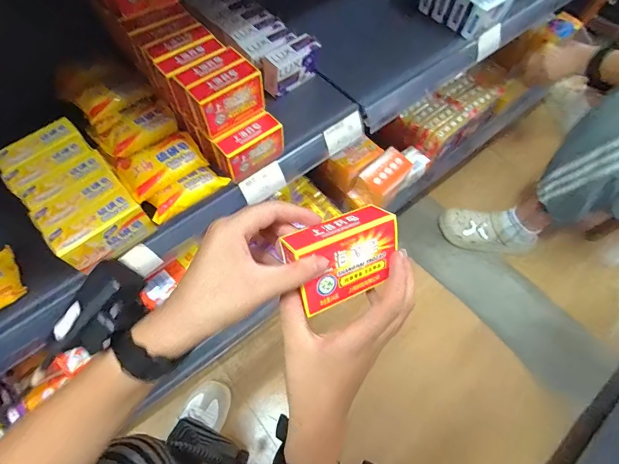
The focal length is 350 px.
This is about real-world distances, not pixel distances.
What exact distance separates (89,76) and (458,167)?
3.177 feet

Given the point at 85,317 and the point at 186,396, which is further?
the point at 186,396

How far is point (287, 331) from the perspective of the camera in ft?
0.87

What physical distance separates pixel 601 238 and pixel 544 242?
0.13m

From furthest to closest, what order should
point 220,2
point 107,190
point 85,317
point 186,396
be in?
point 186,396, point 220,2, point 107,190, point 85,317

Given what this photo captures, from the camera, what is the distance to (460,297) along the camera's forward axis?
90.8cm

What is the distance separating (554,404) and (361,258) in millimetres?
793

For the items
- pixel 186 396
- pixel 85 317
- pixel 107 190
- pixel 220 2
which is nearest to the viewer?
pixel 85 317

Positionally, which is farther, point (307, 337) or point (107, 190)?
point (107, 190)

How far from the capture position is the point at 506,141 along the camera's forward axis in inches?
46.66

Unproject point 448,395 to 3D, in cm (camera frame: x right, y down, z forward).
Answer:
(32.2, 37.8, 81.0)

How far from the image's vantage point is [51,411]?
0.26 meters

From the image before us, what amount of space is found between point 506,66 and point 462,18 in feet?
1.56

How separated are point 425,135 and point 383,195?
22.2cm

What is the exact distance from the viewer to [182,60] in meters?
0.45

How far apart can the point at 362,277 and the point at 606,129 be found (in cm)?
62.9

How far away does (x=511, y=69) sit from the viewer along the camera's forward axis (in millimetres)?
1016

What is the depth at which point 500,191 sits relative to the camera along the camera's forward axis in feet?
3.61

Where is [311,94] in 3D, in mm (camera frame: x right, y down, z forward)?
(4, -236, 602)

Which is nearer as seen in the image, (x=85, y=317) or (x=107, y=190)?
(x=85, y=317)

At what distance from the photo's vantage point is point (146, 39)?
47.1 cm

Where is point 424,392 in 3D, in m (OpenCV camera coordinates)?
(0.268, 0.374, 0.819)

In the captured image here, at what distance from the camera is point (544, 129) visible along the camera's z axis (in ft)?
3.96
